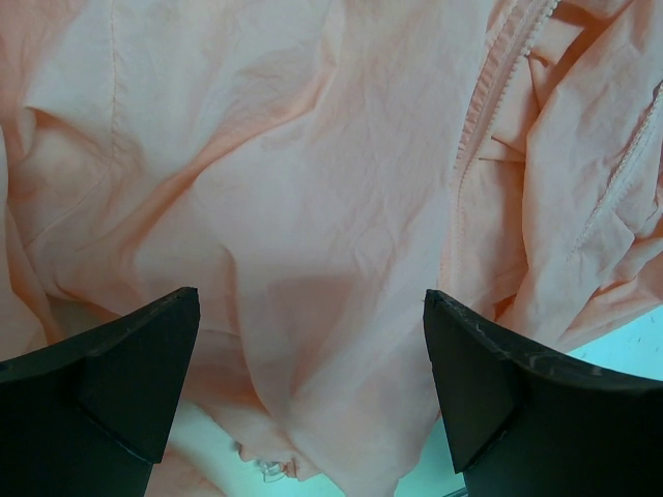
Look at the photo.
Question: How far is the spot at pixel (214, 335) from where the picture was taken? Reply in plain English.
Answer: Roughly 0.202 m from the viewpoint.

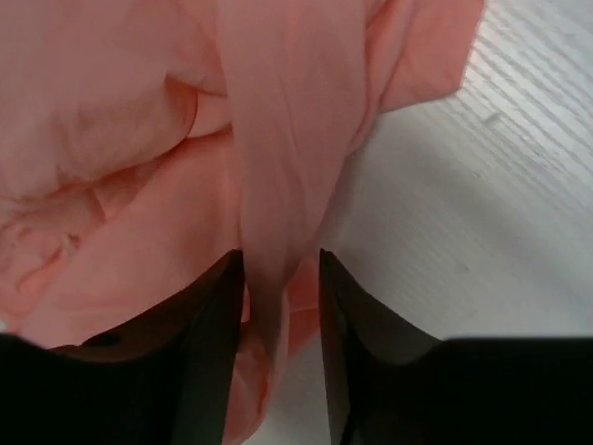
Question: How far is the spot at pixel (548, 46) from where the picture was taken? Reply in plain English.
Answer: Roughly 0.140 m from the viewpoint.

